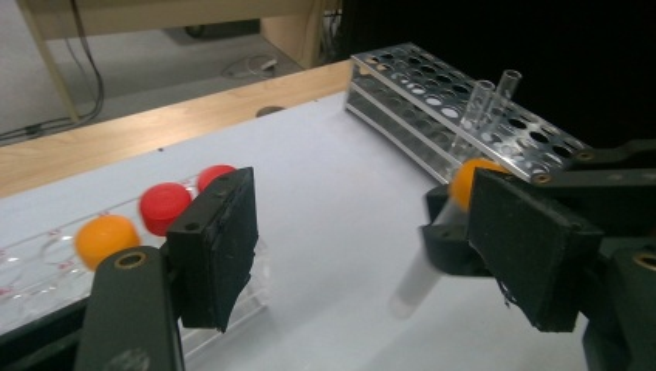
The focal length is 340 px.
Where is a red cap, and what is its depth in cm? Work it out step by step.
Location: (164, 201)
Edge pixels: (146, 225), (177, 184)
Apparent size = sqrt((177 - 146)**2 + (225 - 184)**2) = 51 px
Real size ~ 2.0 cm
Depth = focal length * real size / apparent size = 340 * 2.0 / 51 = 13.3 cm
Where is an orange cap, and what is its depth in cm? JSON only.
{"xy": [105, 235], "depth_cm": 12.7}
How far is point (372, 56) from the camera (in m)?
0.39
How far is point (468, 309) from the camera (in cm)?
26.1
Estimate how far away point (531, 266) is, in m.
0.07
